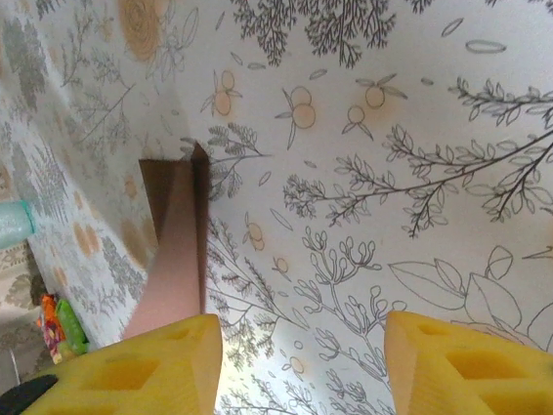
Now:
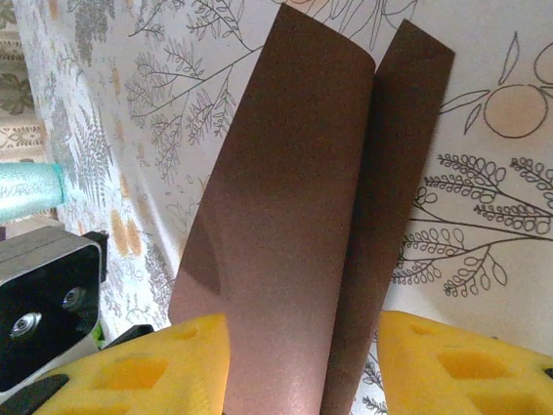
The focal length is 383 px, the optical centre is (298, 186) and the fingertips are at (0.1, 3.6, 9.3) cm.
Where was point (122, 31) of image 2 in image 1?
[55, 84]
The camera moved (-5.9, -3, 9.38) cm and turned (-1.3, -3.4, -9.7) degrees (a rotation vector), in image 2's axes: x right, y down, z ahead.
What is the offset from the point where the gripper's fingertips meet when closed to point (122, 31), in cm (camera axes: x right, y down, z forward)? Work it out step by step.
In image 1: (55, 84)
Lens distortion: small, but the shift is too small to rely on once the turn is undone
Depth ≈ 23.3 cm
Right of the camera ≈ -10.9 cm
Down from the camera ≈ -9.5 cm
Offset = (right, down, depth) - fingertips = (-10.9, -9.5, 23.3) - (0.1, 3.6, 9.3) = (-11.0, -13.1, 14.0) cm
Between the fingers? no
